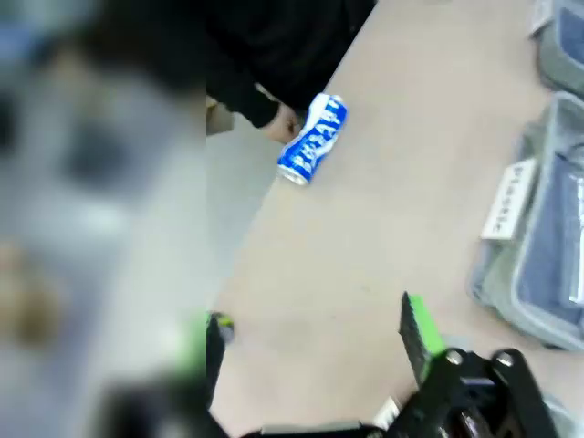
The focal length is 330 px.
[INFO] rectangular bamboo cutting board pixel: No rectangular bamboo cutting board visible
